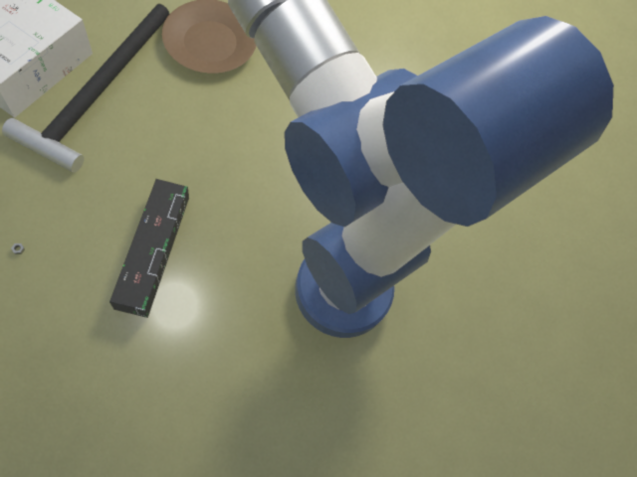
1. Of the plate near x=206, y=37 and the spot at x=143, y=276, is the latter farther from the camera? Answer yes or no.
no
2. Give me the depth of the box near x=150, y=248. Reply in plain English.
The range from the camera to the box near x=150, y=248 is 74.5 centimetres.
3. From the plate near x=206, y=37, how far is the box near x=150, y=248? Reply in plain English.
The 3D distance between the plate near x=206, y=37 and the box near x=150, y=248 comes to 38.2 centimetres.
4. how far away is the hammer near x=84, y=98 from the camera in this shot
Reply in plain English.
The estimated depth of the hammer near x=84, y=98 from the camera is 82.9 centimetres.
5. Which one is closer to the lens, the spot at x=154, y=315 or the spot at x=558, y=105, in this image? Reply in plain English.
Looking at the spot at x=154, y=315 and the spot at x=558, y=105, what sits nearer the lens is the spot at x=558, y=105.
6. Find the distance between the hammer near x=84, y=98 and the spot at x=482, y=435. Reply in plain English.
The spot at x=482, y=435 lies at a distance from the hammer near x=84, y=98 of about 70.8 centimetres.
